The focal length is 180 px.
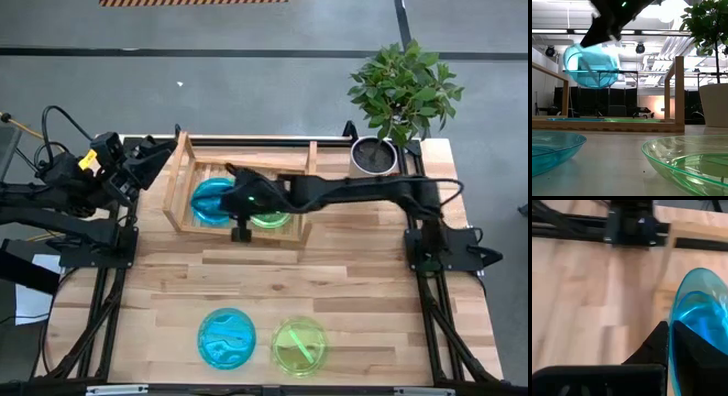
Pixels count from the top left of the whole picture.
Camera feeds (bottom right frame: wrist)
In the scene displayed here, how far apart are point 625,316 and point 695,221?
37.9cm

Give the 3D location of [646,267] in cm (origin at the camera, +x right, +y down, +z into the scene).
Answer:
(3.8, -7.0, 40.7)

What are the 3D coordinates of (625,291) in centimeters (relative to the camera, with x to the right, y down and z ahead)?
(-0.7, -1.3, 37.0)

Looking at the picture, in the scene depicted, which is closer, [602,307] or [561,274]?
[602,307]

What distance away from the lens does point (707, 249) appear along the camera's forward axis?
17.57 inches

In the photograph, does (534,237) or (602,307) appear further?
(534,237)

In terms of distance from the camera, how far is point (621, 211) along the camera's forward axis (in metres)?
0.400

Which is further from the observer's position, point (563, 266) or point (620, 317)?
point (563, 266)

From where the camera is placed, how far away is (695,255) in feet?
1.426

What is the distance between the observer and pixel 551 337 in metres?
0.317

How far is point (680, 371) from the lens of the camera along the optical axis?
80 mm

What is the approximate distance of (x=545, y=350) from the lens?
0.999 ft

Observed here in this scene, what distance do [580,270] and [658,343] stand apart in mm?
353

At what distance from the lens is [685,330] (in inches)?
3.34

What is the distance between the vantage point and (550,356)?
300 mm

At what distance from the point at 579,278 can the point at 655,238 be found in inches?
7.93

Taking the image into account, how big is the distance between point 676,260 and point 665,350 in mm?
386
